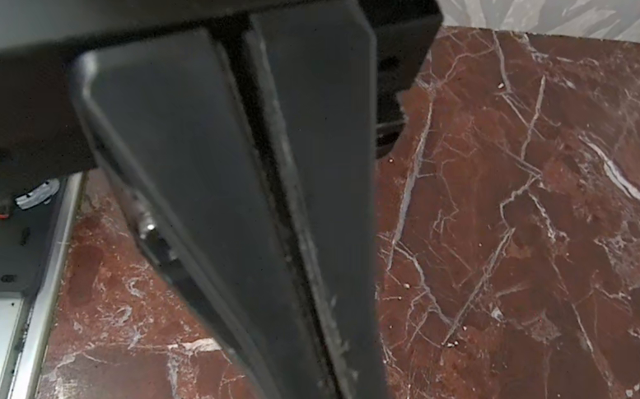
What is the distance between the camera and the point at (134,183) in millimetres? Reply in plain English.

83 millimeters or so.

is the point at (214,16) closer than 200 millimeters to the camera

yes

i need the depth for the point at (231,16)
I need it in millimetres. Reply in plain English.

I'd estimate 88 millimeters.

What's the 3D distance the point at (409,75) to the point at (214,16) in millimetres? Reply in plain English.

They're about 65 millimeters apart.

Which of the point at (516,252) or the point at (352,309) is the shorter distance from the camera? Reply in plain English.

That would be the point at (352,309).

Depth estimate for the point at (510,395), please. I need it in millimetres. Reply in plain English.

Roughly 412 millimeters from the viewpoint.

